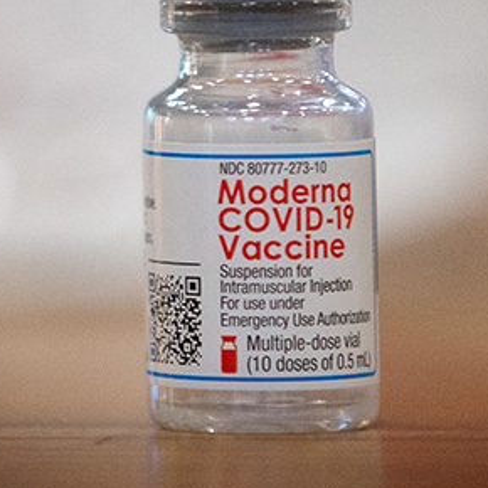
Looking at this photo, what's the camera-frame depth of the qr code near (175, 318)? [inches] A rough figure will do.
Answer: 11
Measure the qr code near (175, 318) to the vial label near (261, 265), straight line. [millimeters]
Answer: 11
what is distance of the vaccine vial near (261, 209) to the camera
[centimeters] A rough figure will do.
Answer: 27
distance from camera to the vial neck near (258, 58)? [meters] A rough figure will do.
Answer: 0.29
